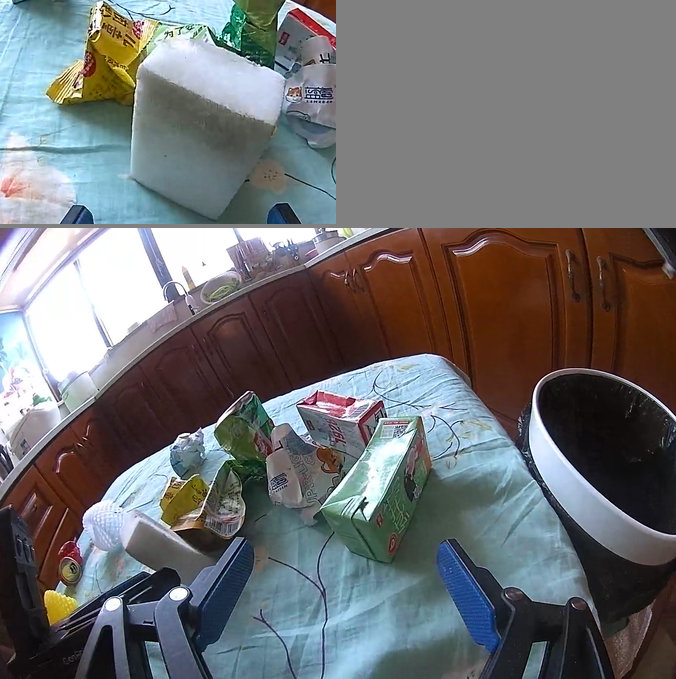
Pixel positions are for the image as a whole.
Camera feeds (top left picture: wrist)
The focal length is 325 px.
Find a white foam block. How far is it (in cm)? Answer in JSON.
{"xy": [203, 123], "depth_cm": 10.5}
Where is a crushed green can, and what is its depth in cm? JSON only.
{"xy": [252, 17], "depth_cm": 19.4}
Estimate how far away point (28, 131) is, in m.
0.160
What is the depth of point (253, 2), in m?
0.190
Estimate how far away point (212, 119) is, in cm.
10.3
